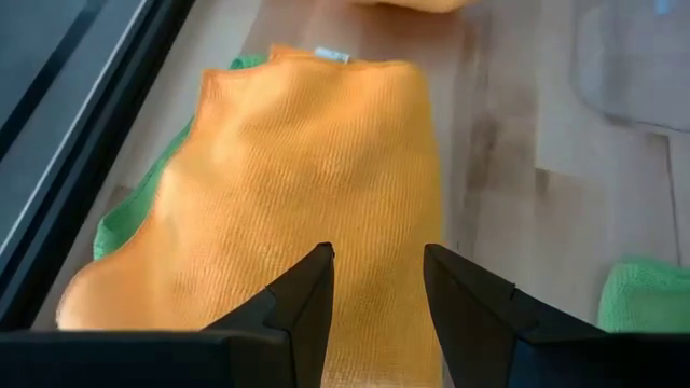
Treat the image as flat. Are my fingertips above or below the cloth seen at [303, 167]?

below

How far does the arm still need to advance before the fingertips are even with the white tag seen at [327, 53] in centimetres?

12.2 centimeters

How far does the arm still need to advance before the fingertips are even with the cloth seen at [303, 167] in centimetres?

5.7 centimeters

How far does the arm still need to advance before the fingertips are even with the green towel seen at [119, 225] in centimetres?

8.7 centimeters

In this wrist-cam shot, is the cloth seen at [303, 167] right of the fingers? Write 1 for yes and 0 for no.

0

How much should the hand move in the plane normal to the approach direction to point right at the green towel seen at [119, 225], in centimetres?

14.4 centimeters left, 2.9 centimeters down

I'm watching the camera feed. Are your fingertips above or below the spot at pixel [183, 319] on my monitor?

above

